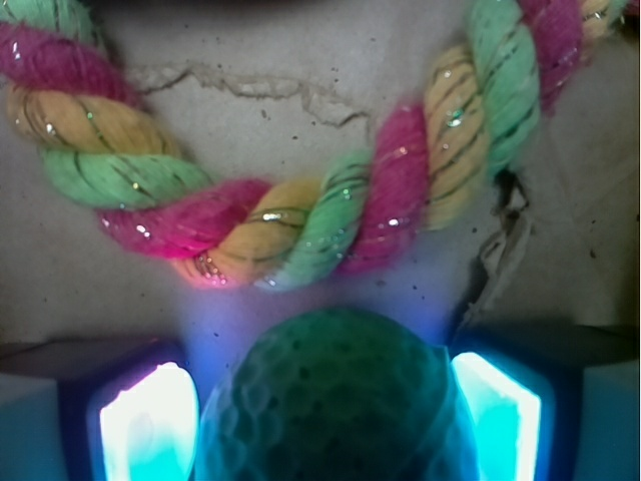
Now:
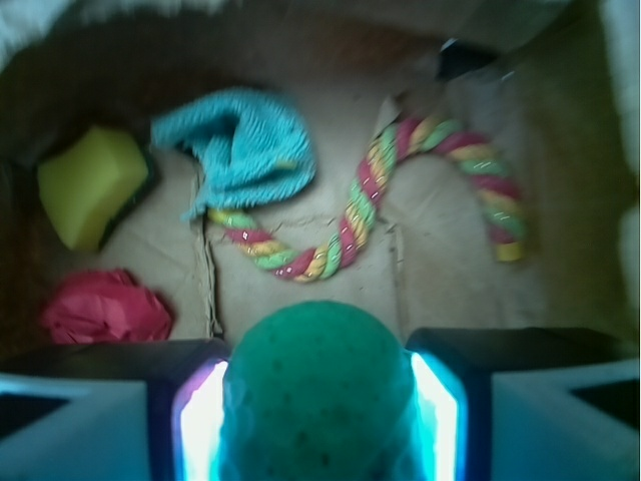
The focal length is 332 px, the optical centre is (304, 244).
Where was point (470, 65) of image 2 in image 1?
out of view
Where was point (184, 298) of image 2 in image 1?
out of view
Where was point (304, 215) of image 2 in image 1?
[275, 71]
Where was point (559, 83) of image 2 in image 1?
out of view
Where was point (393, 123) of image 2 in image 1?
out of view
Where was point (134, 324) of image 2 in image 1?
out of view
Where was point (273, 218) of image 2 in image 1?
[169, 49]
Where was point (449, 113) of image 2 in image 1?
out of view
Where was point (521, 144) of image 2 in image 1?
out of view
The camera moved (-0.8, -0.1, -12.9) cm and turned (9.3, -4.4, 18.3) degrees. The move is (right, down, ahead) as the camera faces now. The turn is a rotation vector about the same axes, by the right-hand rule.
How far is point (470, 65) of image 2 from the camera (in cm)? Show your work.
Match in image 1: out of view, so can't triangulate
Depth by eye ~ 16.8 cm
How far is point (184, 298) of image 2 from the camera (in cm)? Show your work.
Match in image 1: out of view, so can't triangulate
Depth by eye ~ 18.5 cm
